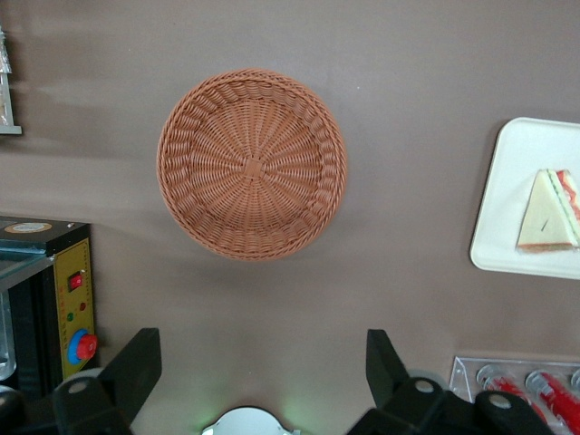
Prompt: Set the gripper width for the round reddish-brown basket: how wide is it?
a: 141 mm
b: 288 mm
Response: b: 288 mm

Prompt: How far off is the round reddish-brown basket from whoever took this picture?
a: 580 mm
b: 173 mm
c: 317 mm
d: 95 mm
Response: a: 580 mm

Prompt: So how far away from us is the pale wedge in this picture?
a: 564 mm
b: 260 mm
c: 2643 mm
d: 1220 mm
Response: a: 564 mm

